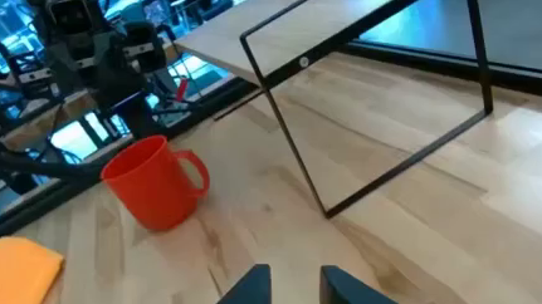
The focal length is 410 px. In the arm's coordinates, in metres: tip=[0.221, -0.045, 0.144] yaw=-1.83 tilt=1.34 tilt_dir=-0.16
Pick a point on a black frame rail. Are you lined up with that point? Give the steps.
Black frame rail: at (281, 76)
Spot straight below the gripper: below the picture
Offset right in the picture ≈ -0.006 m
Offset up in the picture ≈ 0.241 m
Picture right, in the arm's axes = (cos(yaw), sin(yaw)) = (cos(-1.83), sin(-1.83)) = (-0.256, -0.967)
Picture up, in the arm's axes = (-sin(yaw), cos(yaw)) = (0.967, -0.256)
Move = offset right × picture right + offset up × picture up = -0.006 × (-0.256, -0.967) + 0.241 × (0.967, -0.256) = (0.235, -0.056) m
New position = tip + move = (0.221, -0.045) + (0.235, -0.056) = (0.456, -0.101) m
Length of the move = √(0.235² + (-0.056)²) = 0.242 m
Lined up (within 0.02 m)? 0.242 ≥ 0.02, so no
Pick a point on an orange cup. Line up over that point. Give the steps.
Orange cup: at (143, 175)
Spot straight below the gripper: below the picture
Offset right in the picture ≈ -0.195 m
Offset up in the picture ≈ 0.317 m
Picture right, in the arm's axes = (cos(yaw), sin(yaw)) = (cos(-1.83), sin(-1.83)) = (-0.256, -0.967)
Picture up, in the arm's axes = (-sin(yaw), cos(yaw)) = (0.967, -0.256)
Move = offset right × picture right + offset up × picture up = -0.195 × (-0.256, -0.967) + 0.317 × (0.967, -0.256) = (0.356, 0.107) m
New position = tip + move = (0.221, -0.045) + (0.356, 0.107) = (0.577, 0.062) m
Length of the move = √(0.356² + 0.107²) = 0.372 m
Already lined up (within 0.02 m)? 0.372 ≥ 0.02, so no
